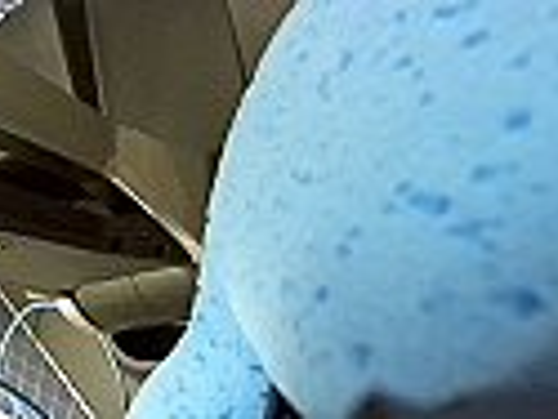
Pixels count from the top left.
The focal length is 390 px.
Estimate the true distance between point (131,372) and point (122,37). Around 14.7 inches
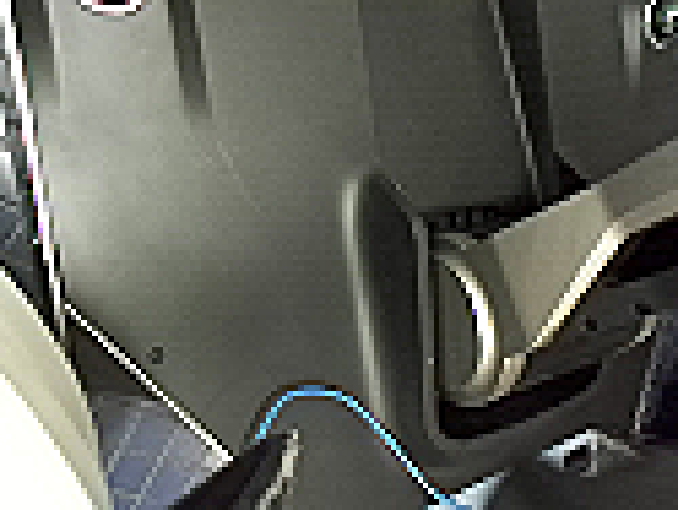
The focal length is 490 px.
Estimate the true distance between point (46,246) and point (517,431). Around 14.6 inches
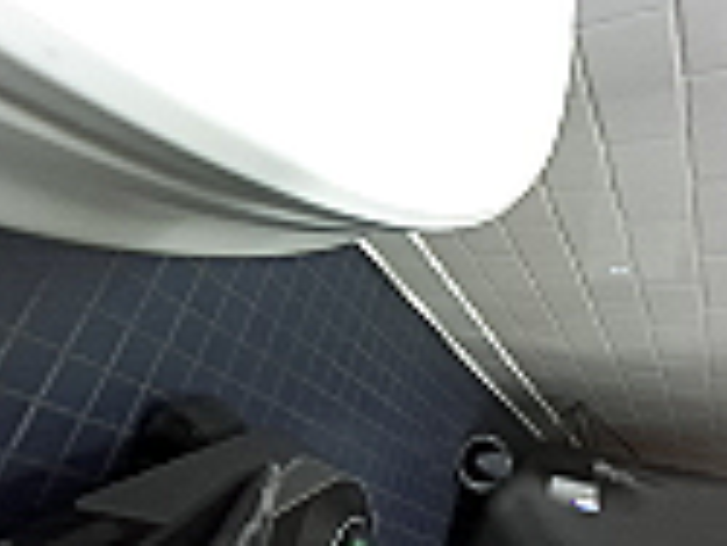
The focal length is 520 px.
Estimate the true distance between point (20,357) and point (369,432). Around 24.0 inches
